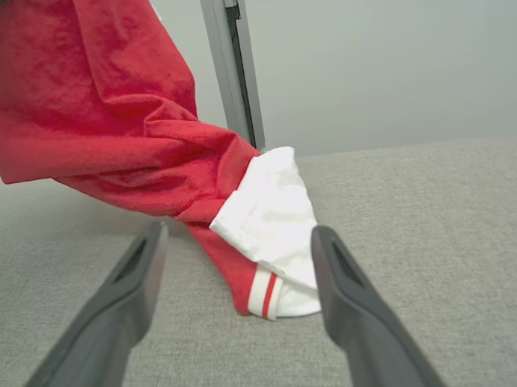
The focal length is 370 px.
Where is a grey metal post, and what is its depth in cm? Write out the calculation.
Location: (226, 39)
Opposite edges: (211, 52), (251, 45)
Apparent size = sqrt((251 - 211)**2 + (52 - 45)**2) = 41 px
Physical size ~ 6.7 cm
Depth = focal length * physical size / apparent size = 370 * 6.7 / 41 = 60.5 cm
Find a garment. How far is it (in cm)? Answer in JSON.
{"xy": [87, 99], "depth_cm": 25.4}
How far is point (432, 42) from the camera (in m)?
0.547
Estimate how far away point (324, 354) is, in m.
0.190
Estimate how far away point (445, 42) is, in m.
0.543
